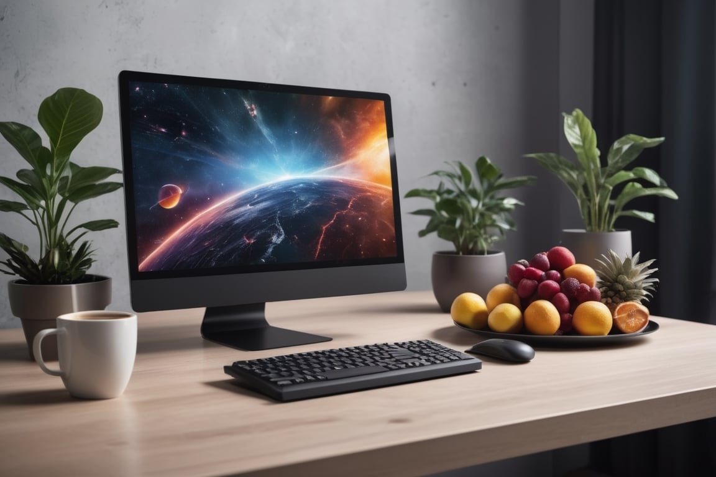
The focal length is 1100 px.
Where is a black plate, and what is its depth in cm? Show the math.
Location: (567, 336)
Endpoints: (455, 325), (656, 330)
Span in pixels = sqrt((656 - 455)^2 + (330 - 325)^2) = 201 px
Actual span: about 33.0 cm
Distance from the camera = focal length * actual span / span in pixels = 1100 * 33.0 / 201 = 180.6 cm
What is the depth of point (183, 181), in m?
1.769
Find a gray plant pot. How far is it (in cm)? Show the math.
Location: (55, 305)
Endpoints: (20, 319), (111, 284)
Span in pixels = sqrt((111 - 20)^2 + (319 - 284)^2) = 97 px
Actual span: about 15.0 cm
Distance from the camera = focal length * actual span / span in pixels = 1100 * 15.0 / 97 = 170.1 cm
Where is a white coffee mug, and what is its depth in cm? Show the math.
Location: (92, 352)
Endpoints: (35, 359), (136, 346)
Span in pixels = sqrt((136 - 35)^2 + (359 - 346)^2) = 102 px
Actual span: about 13.7 cm
Distance from the camera = focal length * actual span / span in pixels = 1100 * 13.7 / 102 = 147.7 cm
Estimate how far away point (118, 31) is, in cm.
221.6
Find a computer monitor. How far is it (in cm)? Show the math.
Location: (256, 199)
Endpoints: (125, 171), (400, 230)
Span in pixels = sqrt((400 - 125)^2 + (230 - 171)^2) = 281 px
Actual span: about 47.0 cm
Distance from the camera = focal length * actual span / span in pixels = 1100 * 47.0 / 281 = 184.0 cm
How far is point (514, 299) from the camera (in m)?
1.893
